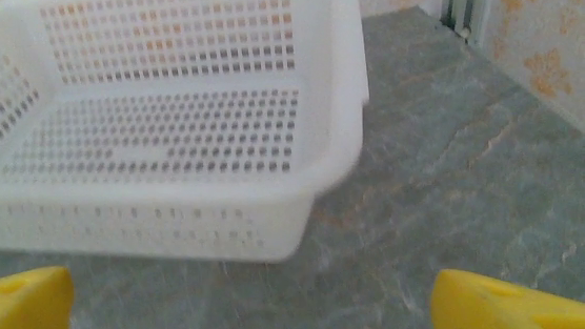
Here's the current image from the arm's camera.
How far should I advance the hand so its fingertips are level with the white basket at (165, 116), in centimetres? 27.7
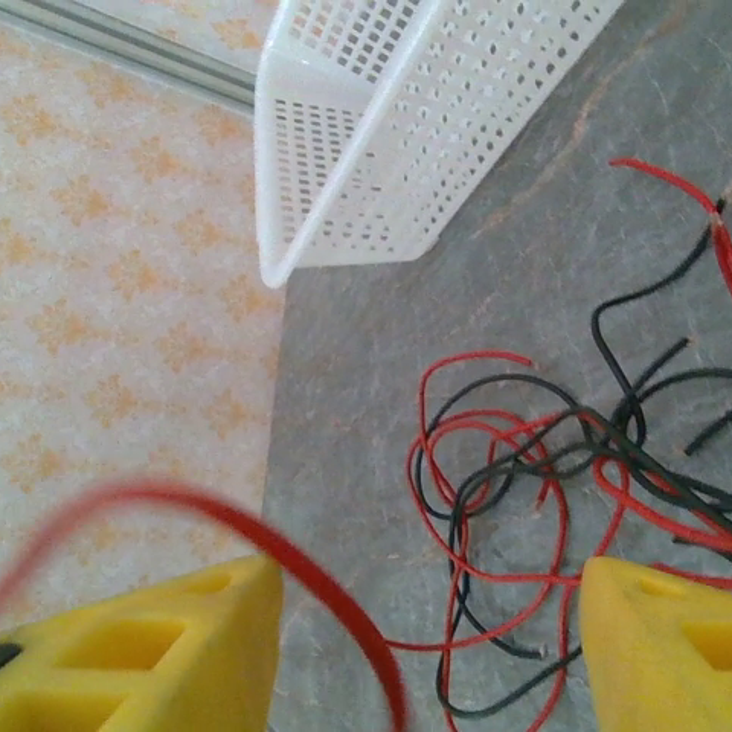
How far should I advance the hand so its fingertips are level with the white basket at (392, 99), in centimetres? 22.4
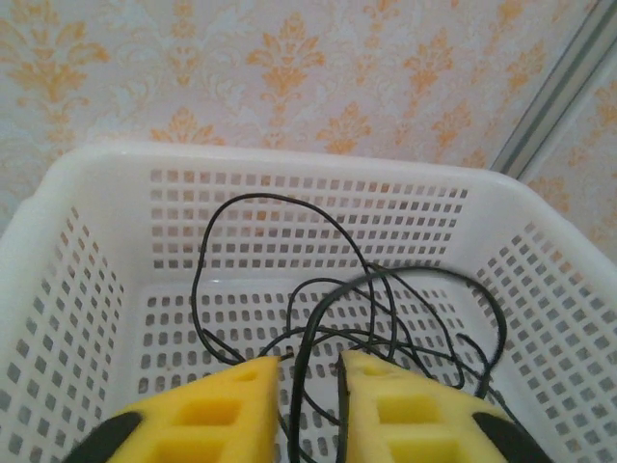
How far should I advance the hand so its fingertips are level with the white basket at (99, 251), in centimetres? 12.4
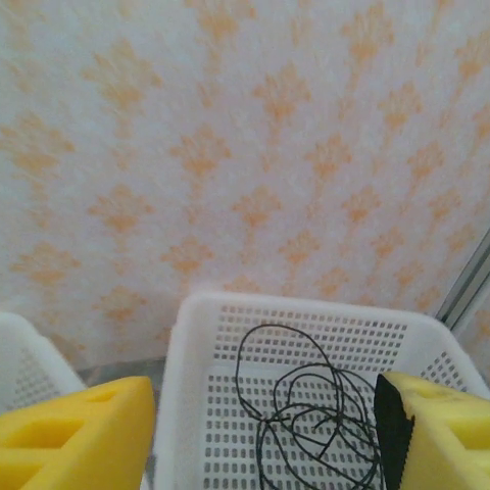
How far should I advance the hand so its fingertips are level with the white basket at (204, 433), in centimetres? 23.8
